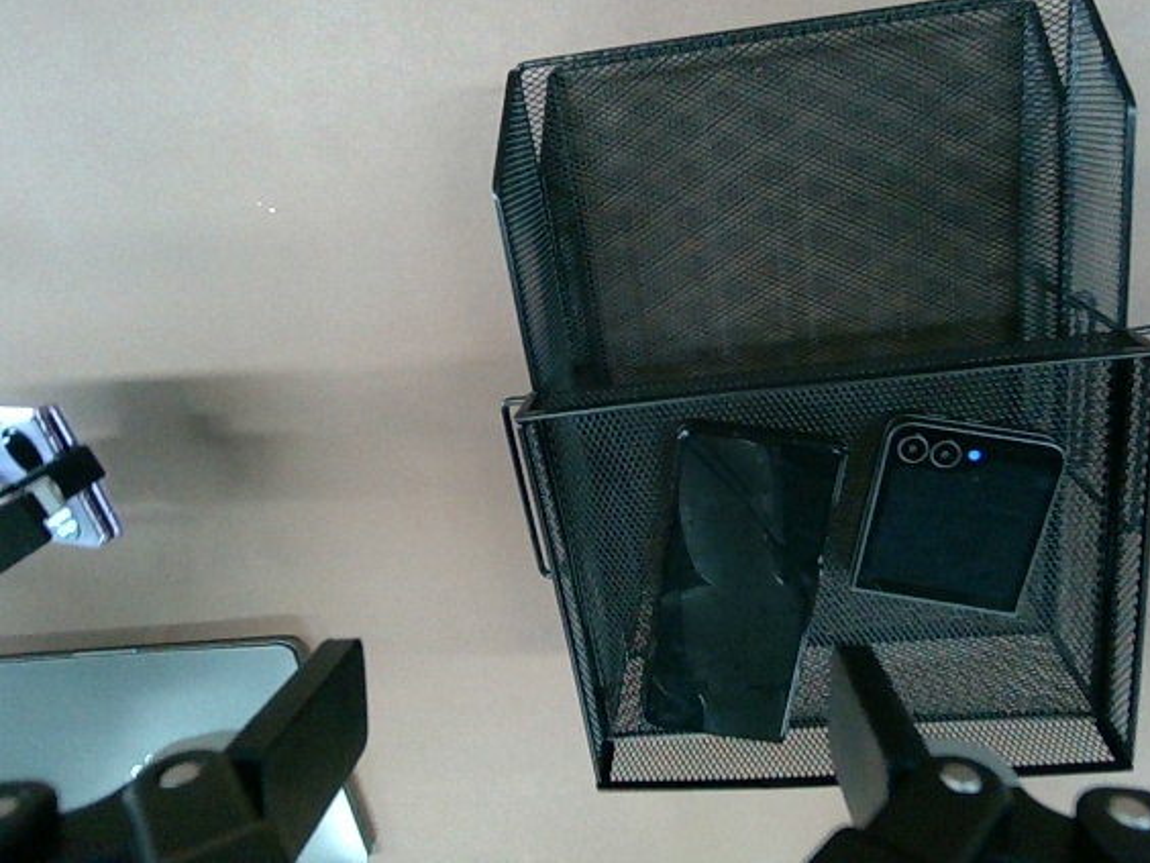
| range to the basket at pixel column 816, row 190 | 42 cm. |
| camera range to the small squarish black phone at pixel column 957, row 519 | 33 cm. |
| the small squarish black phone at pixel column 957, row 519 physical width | 7 cm. |
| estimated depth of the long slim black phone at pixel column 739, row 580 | 35 cm. |
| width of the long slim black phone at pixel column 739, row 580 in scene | 7 cm. |
